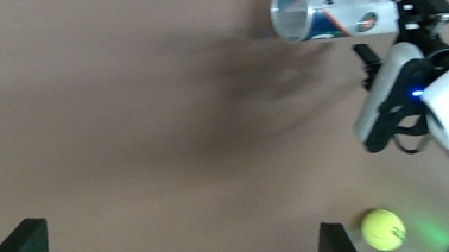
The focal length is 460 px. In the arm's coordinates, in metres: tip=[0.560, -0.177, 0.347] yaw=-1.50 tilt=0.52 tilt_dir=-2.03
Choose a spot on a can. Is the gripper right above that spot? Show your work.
Can: at (333, 11)
Going straight down, the gripper lands at: (44, 32)
Error right in the picture ≈ 0.275 m
Error up in the picture ≈ 0.012 m
Picture right, in the arm's axes = (cos(yaw), sin(yaw)) = (cos(-1.50), sin(-1.50)) = (0.071, -0.997)
Picture up, in the arm's axes = (-sin(yaw), cos(yaw)) = (0.997, 0.071)
Move = error right × picture right + error up × picture up = 0.275 × (0.071, -0.997) + 0.012 × (0.997, 0.071) = (0.031, -0.273) m
Goal = tip + move = (0.560, -0.177) + (0.031, -0.273) = (0.591, -0.450) m
Length of the move = √(0.031² + (-0.273)²) = 0.275 m
Lined up (within 0.02 m)? 0.275 ≥ 0.02, so no
